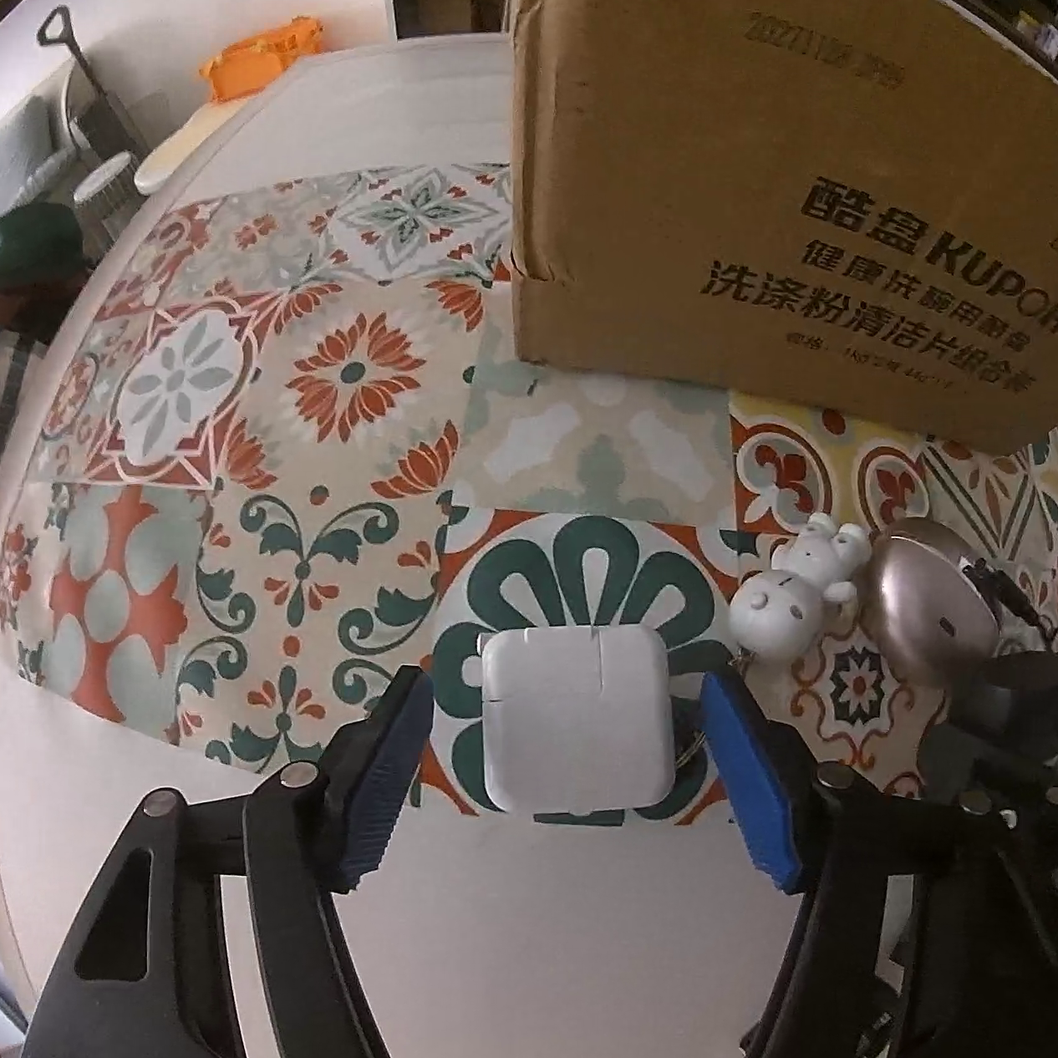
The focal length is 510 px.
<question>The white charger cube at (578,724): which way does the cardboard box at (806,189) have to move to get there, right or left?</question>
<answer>Left.</answer>
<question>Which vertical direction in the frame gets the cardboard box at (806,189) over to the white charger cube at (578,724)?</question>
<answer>Down.</answer>
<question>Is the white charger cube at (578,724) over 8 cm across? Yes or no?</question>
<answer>No.</answer>
